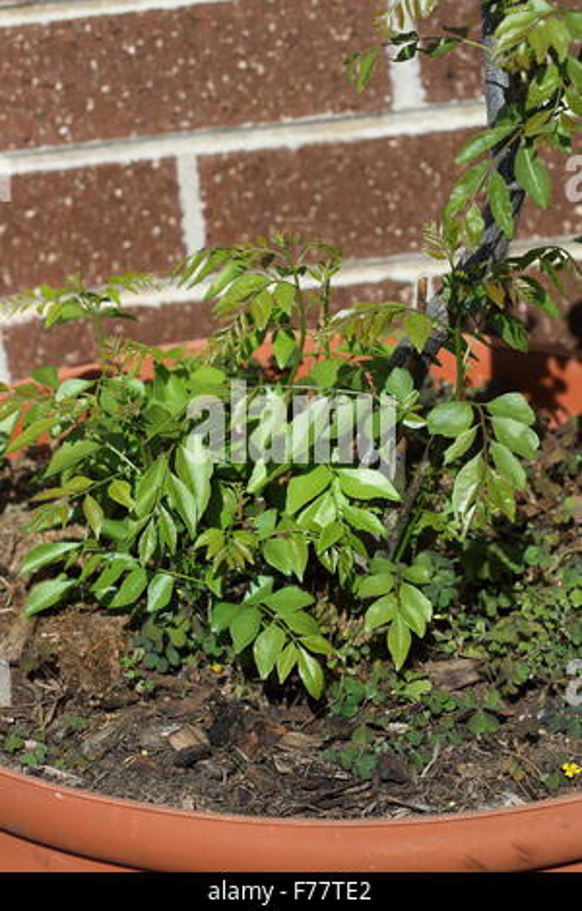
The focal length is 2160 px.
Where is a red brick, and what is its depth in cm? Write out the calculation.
Position in the image: (332, 192)
Edges: (204, 200), (451, 183)
Apparent size = √((451 − 204)² + (200 − 183)²) = 248 px
Actual size ≈ 14.4 cm
Distance from the camera = focal length × actual size / apparent size = 2160 × 14.4 / 248 = 125.4 cm
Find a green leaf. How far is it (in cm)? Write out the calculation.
Position in the image: (196, 471)
Edges: (191, 435), (202, 514)
Apparent size = √((202 − 191)² + (514 − 435)²) = 80 px
Actual size ≈ 3.5 cm
Distance from the camera = focal length × actual size / apparent size = 2160 × 3.5 / 80 = 94.5 cm
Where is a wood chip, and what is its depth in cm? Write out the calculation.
Position in the image: (454, 673)
Edges: (427, 673), (480, 671)
Apparent size = √((480 − 427)² + (673 − 671)²) = 53 px
Actual size ≈ 2.5 cm
Distance from the camera = focal length × actual size / apparent size = 2160 × 2.5 / 53 = 101.9 cm
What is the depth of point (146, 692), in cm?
103.7
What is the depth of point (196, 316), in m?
1.294
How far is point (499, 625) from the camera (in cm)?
104.9
